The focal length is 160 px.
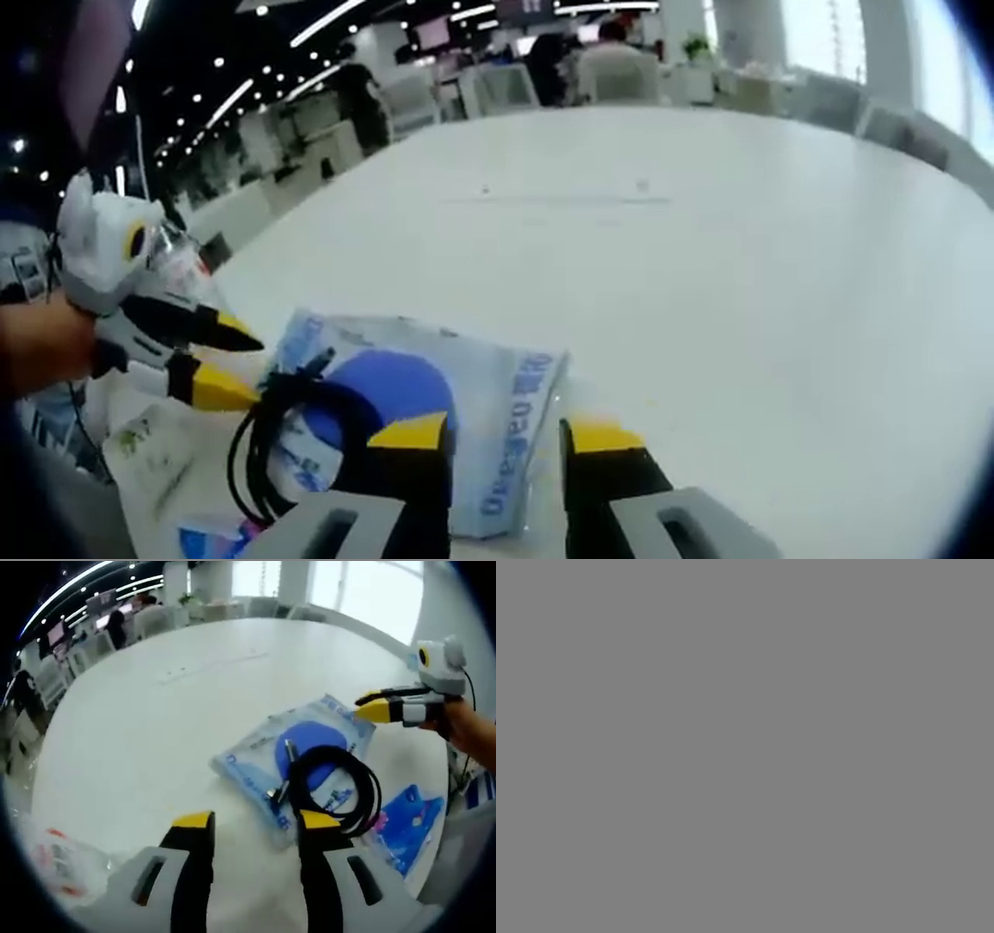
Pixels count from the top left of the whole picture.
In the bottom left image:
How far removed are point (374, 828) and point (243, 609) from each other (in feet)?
9.377

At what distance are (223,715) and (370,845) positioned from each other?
0.246m

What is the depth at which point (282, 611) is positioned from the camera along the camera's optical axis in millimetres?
1783

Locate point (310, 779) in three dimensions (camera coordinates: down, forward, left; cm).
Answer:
(3.7, 16.0, -5.8)

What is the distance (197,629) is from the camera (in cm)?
61.1

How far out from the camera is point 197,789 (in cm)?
15.7

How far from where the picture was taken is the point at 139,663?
0.367m

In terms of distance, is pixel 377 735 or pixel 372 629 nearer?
pixel 377 735

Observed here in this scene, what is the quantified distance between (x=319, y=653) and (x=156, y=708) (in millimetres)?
495

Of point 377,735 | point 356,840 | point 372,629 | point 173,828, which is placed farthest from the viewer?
point 372,629

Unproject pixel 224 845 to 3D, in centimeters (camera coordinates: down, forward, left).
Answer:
(9.0, 12.4, 2.6)

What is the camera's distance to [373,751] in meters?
0.202

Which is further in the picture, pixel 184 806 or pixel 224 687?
pixel 224 687

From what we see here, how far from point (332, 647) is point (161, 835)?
2.461ft

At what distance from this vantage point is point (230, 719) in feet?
0.730

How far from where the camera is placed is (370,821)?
124 mm

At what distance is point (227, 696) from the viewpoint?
0.256 metres
